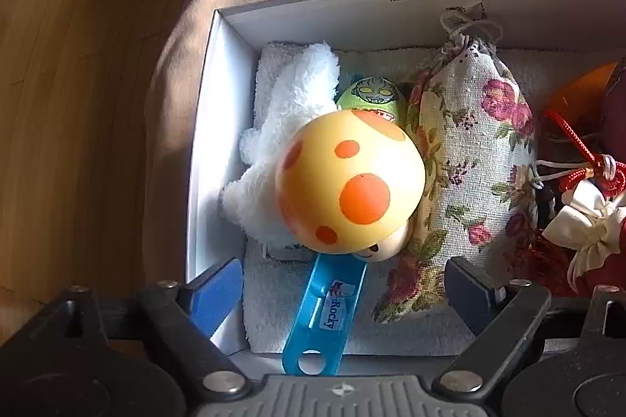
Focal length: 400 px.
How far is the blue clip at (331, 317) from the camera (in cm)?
19.3
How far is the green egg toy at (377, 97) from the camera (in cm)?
22.9
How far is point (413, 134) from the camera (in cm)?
20.7
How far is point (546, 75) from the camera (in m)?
0.23
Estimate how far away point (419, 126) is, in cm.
20.4
